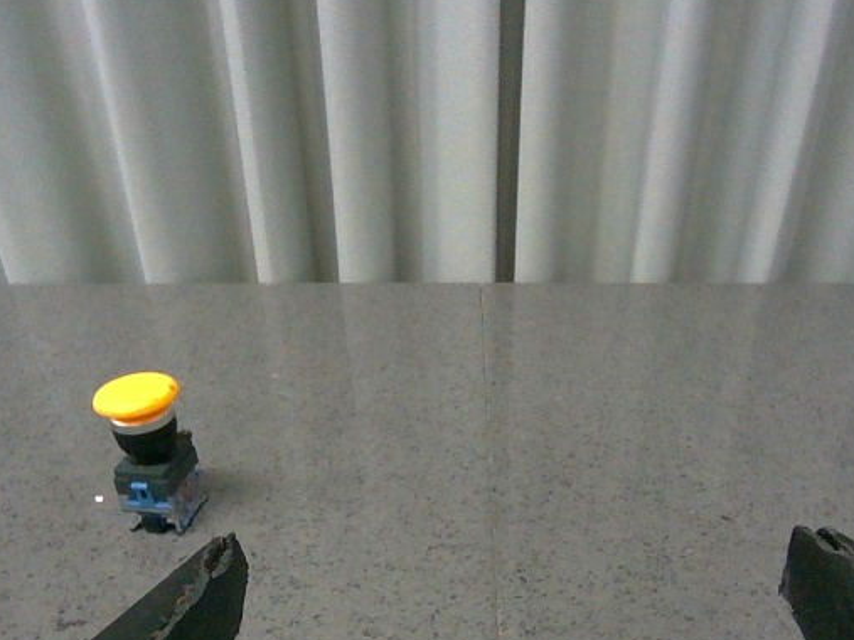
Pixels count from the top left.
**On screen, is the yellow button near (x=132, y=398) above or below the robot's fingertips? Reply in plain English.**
In the image, the yellow button near (x=132, y=398) is above the robot's fingertips.

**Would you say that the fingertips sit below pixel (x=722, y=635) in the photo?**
No.

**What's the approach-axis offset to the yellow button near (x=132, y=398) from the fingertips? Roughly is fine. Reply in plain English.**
Moving straight along its axis, the tool tip reaches the level of the yellow button near (x=132, y=398) after 20 cm.

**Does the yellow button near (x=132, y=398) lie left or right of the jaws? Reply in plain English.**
The side of the gripper that the yellow button near (x=132, y=398) is on is the left.

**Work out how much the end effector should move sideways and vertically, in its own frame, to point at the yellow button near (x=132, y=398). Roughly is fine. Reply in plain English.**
The alignment correction needed for the yellow button near (x=132, y=398) in the tool frame is 15 cm left and 9 cm down.

